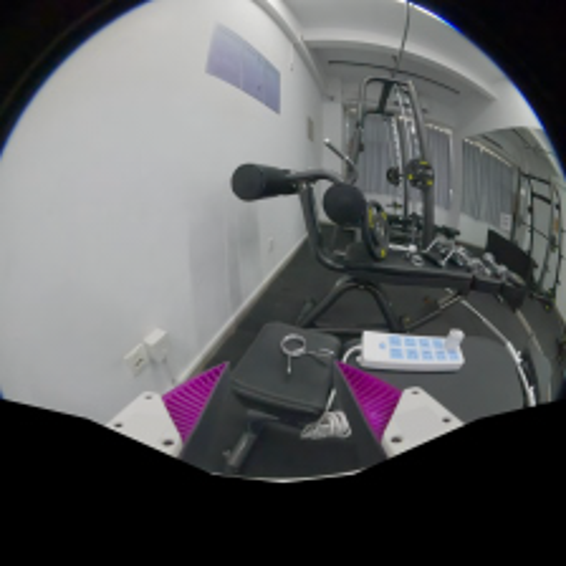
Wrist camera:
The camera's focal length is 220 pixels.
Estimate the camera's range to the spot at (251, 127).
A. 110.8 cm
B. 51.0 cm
A.
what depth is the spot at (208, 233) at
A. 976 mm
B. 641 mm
A.
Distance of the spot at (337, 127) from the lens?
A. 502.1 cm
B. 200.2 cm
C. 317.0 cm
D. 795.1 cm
C.
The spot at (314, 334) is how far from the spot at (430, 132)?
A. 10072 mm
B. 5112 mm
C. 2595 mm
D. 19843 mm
B.
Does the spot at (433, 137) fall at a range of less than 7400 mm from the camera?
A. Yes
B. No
A.
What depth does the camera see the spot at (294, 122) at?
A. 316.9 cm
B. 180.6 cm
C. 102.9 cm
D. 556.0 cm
B.
